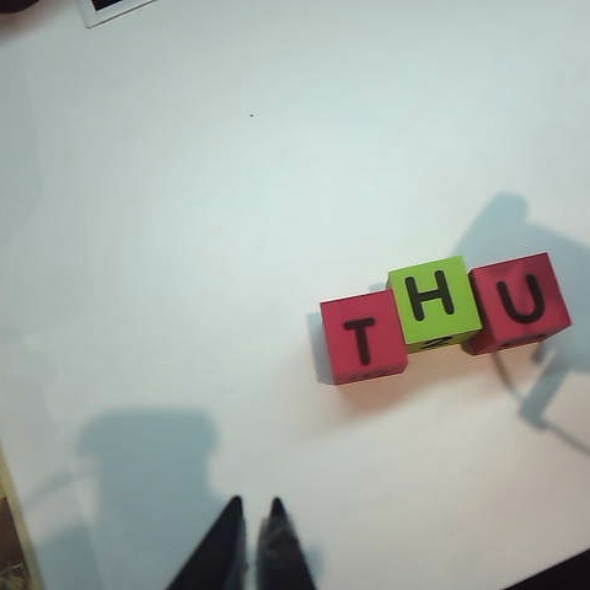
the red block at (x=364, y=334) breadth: 4.9cm
